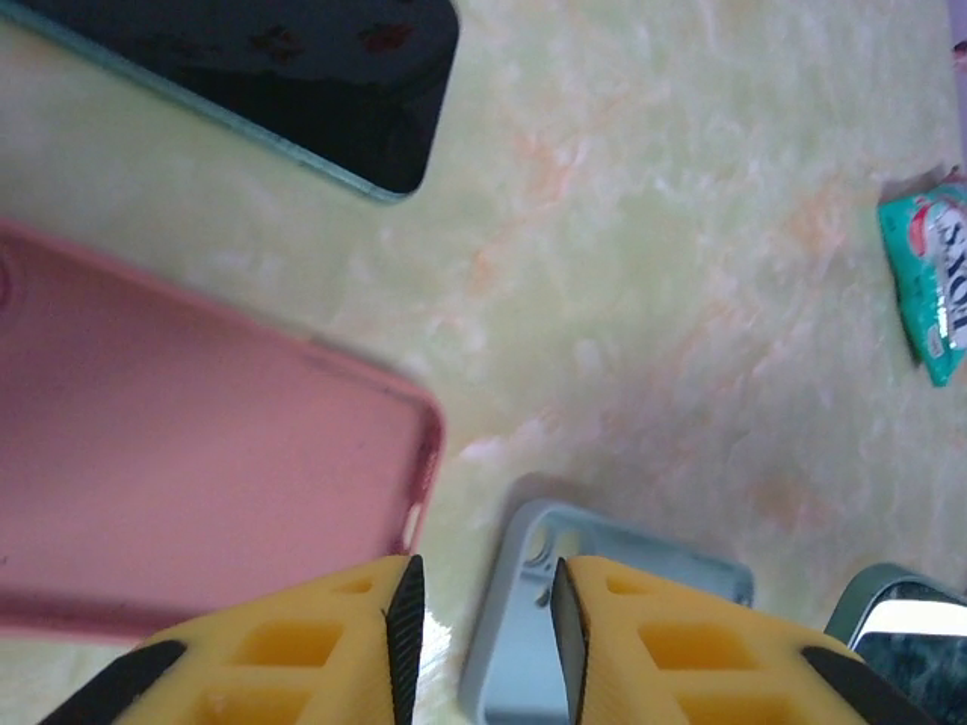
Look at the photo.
In terms of the image's left and right, which way does the phone at pixel x=337, y=82 go to reach the teal packet at pixel x=925, y=225? Right.
Tell me whether the teal packet at pixel x=925, y=225 has to head closer to the camera or farther from the camera to reach the phone at pixel x=337, y=82. Closer.
Along the horizontal axis, does the gripper sit right of the pink case at pixel x=203, y=461? Yep.
